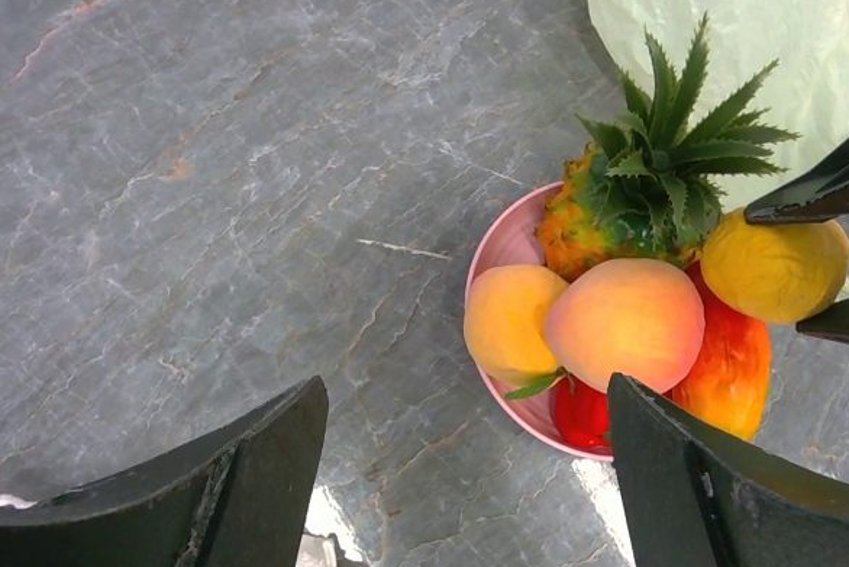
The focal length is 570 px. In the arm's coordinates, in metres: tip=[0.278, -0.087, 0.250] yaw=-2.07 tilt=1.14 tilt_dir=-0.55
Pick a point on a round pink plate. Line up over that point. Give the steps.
Round pink plate: pixel (510, 244)
Where the gripper would land: (430, 440)
Gap right in the picture ≈ 0.054 m
Gap up in the picture ≈ 0.134 m
Picture right, in the arm's axes = (cos(yaw), sin(yaw)) = (cos(-2.07), sin(-2.07)) = (-0.479, -0.878)
Picture up, in the arm's axes = (-sin(yaw), cos(yaw)) = (0.878, -0.479)
Move = gap right × picture right + gap up × picture up = 0.054 × (-0.479, -0.878) + 0.134 × (0.878, -0.479) = (0.092, -0.112) m
Goal = tip + move = (0.278, -0.087) + (0.092, -0.112) = (0.370, -0.199) m
Distance to move = √(0.092² + (-0.112)²) = 0.145 m
Lined up before moving (within 0.02 m)? 0.145 ≥ 0.02, so no
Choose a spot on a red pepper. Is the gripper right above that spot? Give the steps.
Red pepper: pixel (581, 408)
Where the gripper would land: (430, 440)
Gap right in the picture ≈ 0.089 m
Gap up in the picture ≈ 0.016 m
Picture right, in the arm's axes = (cos(yaw), sin(yaw)) = (cos(-2.07), sin(-2.07)) = (-0.479, -0.878)
Picture up, in the arm's axes = (-sin(yaw), cos(yaw)) = (0.878, -0.479)
Move = gap right × picture right + gap up × picture up = 0.089 × (-0.479, -0.878) + 0.016 × (0.878, -0.479) = (-0.029, -0.086) m
Goal = tip + move = (0.278, -0.087) + (-0.029, -0.086) = (0.249, -0.173) m
Distance to move = √((-0.029)² + (-0.086)²) = 0.091 m
Lined up (within 0.02 m)? 0.091 ≥ 0.02, so no
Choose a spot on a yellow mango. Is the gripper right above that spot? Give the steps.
Yellow mango: pixel (510, 302)
Where the gripper would land: (430, 440)
Gap right in the picture ≈ 0.042 m
Gap up in the picture ≈ 0.073 m
Picture right, in the arm's axes = (cos(yaw), sin(yaw)) = (cos(-2.07), sin(-2.07)) = (-0.479, -0.878)
Picture up, in the arm's axes = (-sin(yaw), cos(yaw)) = (0.878, -0.479)
Move = gap right × picture right + gap up × picture up = 0.042 × (-0.479, -0.878) + 0.073 × (0.878, -0.479) = (0.044, -0.072) m
Goal = tip + move = (0.278, -0.087) + (0.044, -0.072) = (0.322, -0.159) m
Distance to move = √(0.044² + (-0.072)²) = 0.084 m
Lined up (within 0.02 m)? 0.084 ≥ 0.02, so no
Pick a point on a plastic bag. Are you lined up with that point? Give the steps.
Plastic bag: pixel (845, 31)
Where the gripper would land: (430, 440)
Gap right in the picture ≈ 0.298 m
Gap up in the picture ≈ 0.288 m
Picture right, in the arm's axes = (cos(yaw), sin(yaw)) = (cos(-2.07), sin(-2.07)) = (-0.479, -0.878)
Picture up, in the arm's axes = (-sin(yaw), cos(yaw)) = (0.878, -0.479)
Move = gap right × picture right + gap up × picture up = 0.298 × (-0.479, -0.878) + 0.288 × (0.878, -0.479) = (0.110, -0.400) m
Goal = tip + move = (0.278, -0.087) + (0.110, -0.400) = (0.388, -0.487) m
Distance to move = √(0.110² + (-0.400)²) = 0.415 m
Lined up (within 0.02 m)? 0.415 ≥ 0.02, so no
